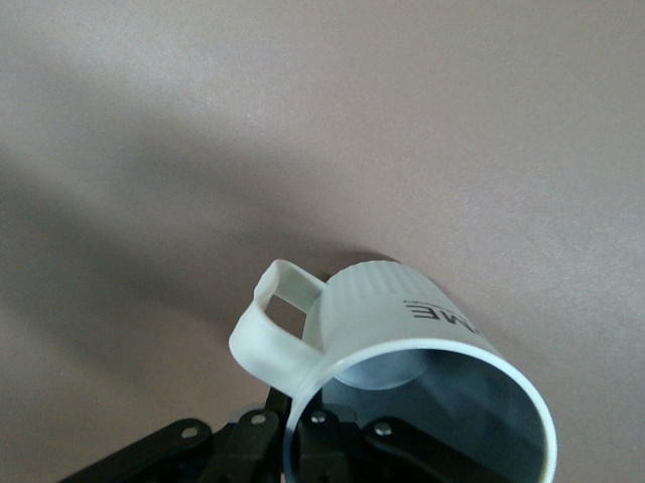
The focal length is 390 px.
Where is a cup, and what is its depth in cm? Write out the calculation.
Position in the image: (386, 347)
Opposite edges: (246, 369), (520, 372)
Size in the image = sqrt((520 - 246)^2 + (372 - 369)^2) = 274 px
Physical size: about 8.2 cm
Distance = focal length * physical size / size in the image = 390 * 8.2 / 274 = 11.7 cm
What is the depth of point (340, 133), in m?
0.22
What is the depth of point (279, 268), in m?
0.19
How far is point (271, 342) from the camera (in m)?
0.12
